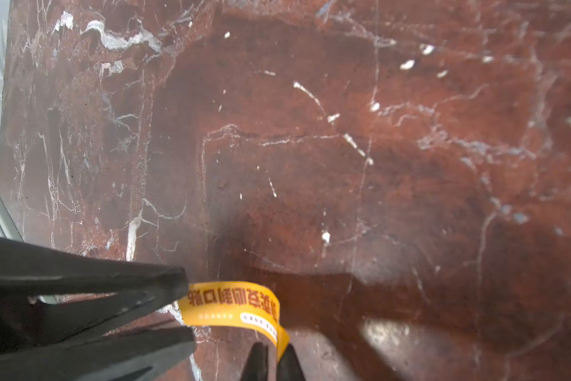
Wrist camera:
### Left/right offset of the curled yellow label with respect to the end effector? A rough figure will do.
2 cm left

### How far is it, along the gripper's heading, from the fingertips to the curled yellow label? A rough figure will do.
3 cm

